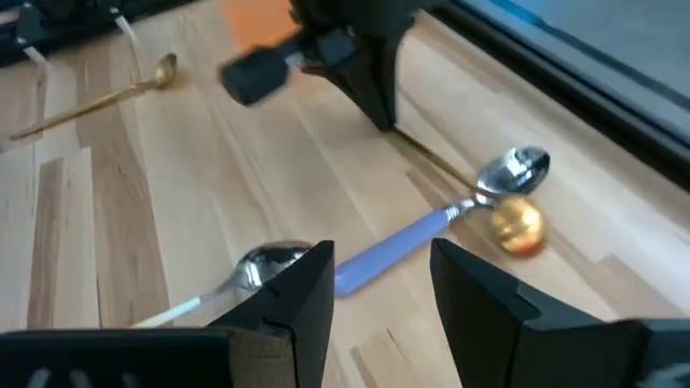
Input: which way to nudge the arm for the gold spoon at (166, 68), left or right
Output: left
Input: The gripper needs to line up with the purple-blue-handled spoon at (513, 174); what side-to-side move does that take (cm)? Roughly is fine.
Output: right by 10 cm
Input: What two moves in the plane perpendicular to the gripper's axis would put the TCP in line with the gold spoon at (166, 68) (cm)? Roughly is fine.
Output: left by 20 cm and up by 5 cm
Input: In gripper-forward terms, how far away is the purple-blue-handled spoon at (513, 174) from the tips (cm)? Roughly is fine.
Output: 12 cm
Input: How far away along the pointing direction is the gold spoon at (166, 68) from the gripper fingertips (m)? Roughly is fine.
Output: 0.28 m
